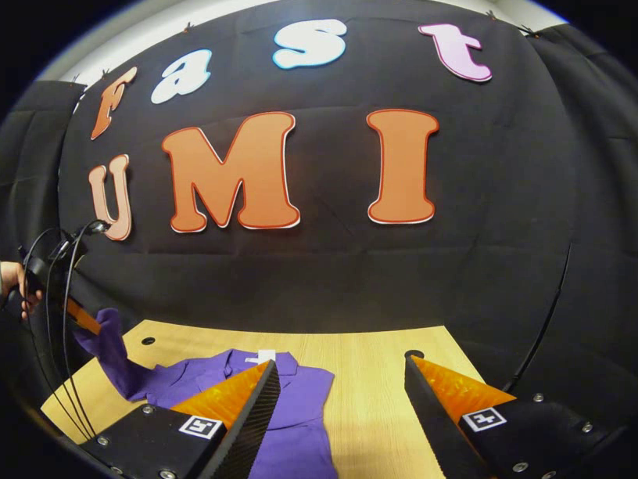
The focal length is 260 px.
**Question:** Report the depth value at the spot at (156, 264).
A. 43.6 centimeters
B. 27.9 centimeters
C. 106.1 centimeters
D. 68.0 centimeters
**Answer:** D. 68.0 centimeters

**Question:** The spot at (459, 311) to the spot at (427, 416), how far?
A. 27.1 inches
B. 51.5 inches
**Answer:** A. 27.1 inches

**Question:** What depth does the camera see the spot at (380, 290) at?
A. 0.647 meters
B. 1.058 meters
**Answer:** A. 0.647 meters

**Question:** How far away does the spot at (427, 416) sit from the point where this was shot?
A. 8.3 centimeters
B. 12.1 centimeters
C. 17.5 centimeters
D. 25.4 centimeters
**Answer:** A. 8.3 centimeters

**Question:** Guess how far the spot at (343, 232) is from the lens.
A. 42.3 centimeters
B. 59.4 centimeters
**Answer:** B. 59.4 centimeters

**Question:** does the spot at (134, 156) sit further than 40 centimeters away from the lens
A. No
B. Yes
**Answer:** B. Yes

